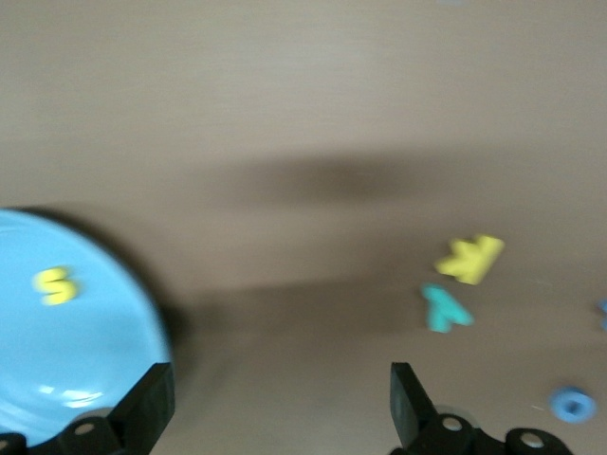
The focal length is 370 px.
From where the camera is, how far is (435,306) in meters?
0.239

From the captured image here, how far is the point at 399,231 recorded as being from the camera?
229mm

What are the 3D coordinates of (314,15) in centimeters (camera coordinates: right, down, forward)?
(0.4, -11.6, 19.6)

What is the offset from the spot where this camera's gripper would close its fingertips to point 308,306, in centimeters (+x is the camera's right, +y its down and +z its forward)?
(1.2, -1.2, 8.2)

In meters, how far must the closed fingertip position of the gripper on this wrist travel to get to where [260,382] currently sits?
0.113

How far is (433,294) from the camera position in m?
0.235

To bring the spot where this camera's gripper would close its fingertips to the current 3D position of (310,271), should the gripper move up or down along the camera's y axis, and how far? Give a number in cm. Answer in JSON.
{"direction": "up", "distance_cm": 3.6}

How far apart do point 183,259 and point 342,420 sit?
165 mm

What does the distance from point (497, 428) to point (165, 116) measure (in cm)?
31.2

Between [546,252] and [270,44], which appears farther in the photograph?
[546,252]

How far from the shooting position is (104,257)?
214 millimetres

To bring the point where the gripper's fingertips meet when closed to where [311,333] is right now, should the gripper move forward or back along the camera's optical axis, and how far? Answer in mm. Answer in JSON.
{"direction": "forward", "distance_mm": 88}

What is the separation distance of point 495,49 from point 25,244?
30.0cm

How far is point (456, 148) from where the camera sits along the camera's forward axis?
21.3 centimetres

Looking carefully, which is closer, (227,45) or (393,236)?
(227,45)

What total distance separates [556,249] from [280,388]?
20.6 cm

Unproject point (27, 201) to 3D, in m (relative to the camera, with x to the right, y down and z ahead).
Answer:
(-0.178, -0.019, 0.233)

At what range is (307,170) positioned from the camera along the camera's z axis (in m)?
0.221

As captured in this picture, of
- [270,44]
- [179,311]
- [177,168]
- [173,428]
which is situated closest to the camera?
[270,44]

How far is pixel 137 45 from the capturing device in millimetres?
205

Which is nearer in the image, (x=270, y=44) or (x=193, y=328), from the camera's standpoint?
(x=270, y=44)

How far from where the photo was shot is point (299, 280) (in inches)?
9.49

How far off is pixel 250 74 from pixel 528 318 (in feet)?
0.765

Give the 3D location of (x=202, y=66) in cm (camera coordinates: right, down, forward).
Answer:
(-5.9, -9.3, 20.6)

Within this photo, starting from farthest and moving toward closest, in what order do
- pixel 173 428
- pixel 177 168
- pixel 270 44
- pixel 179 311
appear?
pixel 173 428 > pixel 179 311 > pixel 177 168 > pixel 270 44

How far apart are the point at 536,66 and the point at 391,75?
7.8 centimetres

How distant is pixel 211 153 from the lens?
220 mm
